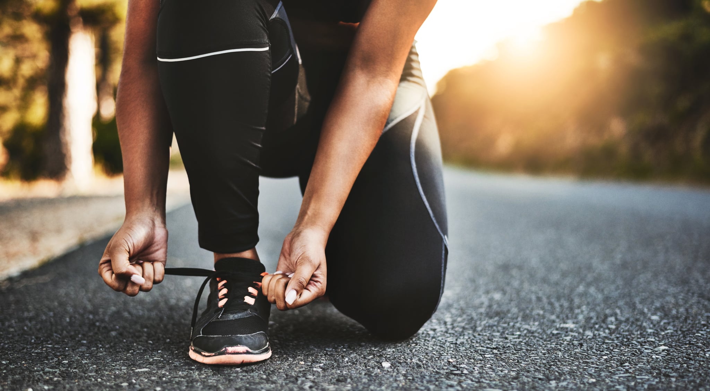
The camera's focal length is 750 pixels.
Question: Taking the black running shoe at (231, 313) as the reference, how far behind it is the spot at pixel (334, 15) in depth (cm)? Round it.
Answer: 15 centimeters

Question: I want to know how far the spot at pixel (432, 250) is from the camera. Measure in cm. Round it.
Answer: 103 centimeters

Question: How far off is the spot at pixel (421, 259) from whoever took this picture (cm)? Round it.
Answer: 102 centimeters

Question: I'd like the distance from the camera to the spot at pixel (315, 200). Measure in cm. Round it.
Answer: 95 centimeters

